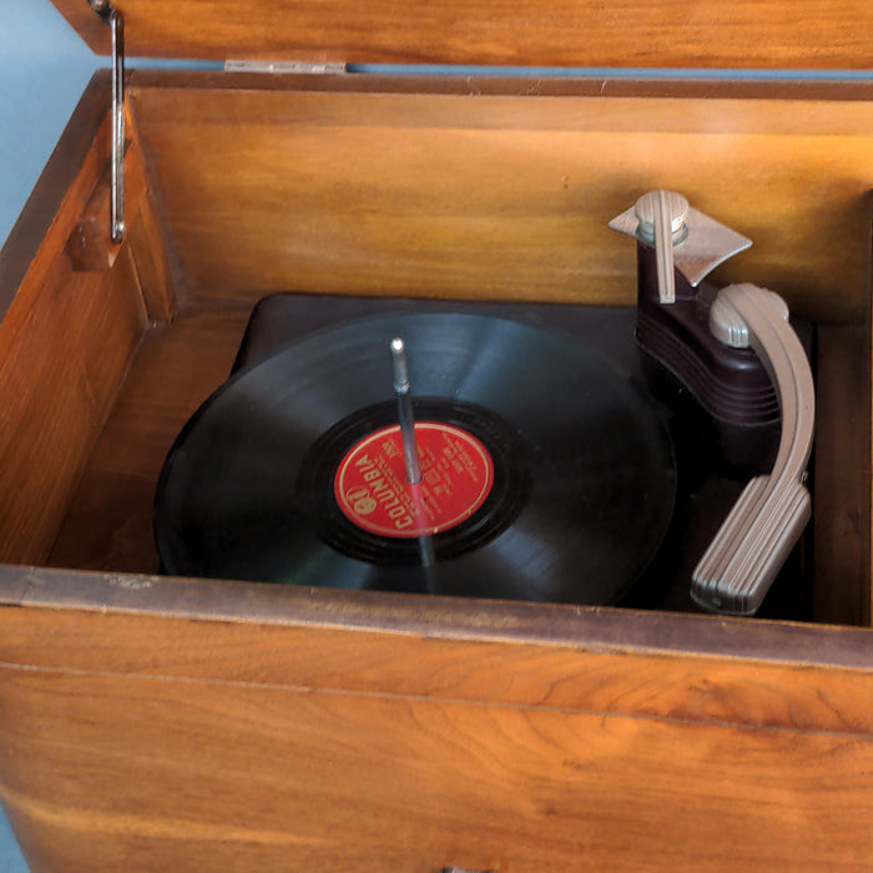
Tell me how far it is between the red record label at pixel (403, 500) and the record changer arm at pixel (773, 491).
Around 0.187 m, point to point.

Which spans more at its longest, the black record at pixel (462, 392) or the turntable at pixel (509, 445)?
The turntable is physically larger.

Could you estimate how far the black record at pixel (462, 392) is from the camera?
That's 0.953 m.

